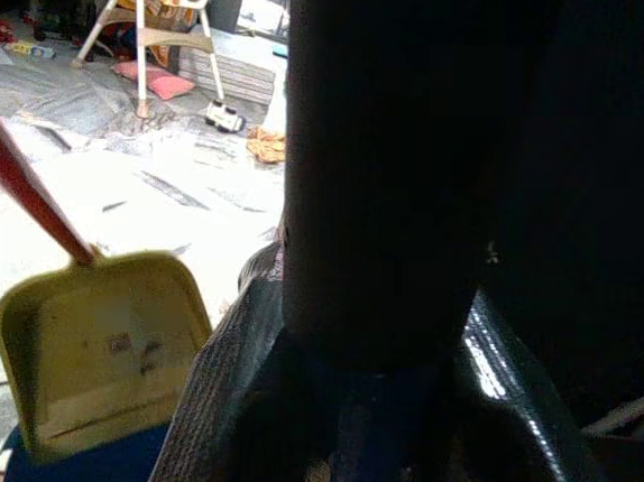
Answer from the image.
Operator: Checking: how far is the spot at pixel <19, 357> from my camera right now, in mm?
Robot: 563mm
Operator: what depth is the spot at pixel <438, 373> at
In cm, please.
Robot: 6cm
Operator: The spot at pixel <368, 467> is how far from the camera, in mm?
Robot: 68mm
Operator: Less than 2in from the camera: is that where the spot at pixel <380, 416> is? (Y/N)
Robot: N
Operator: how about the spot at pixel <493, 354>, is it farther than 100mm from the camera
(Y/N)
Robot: N
